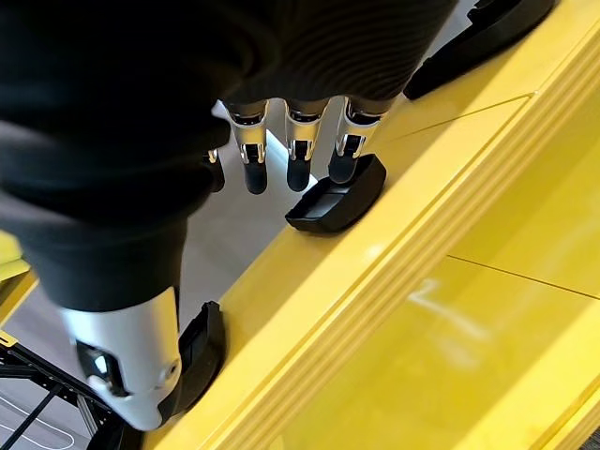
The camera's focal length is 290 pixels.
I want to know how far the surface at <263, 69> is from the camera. About 0.064 metres.
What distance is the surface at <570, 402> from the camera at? That's 0.324 metres.
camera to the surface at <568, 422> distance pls 0.315 metres, roughly.
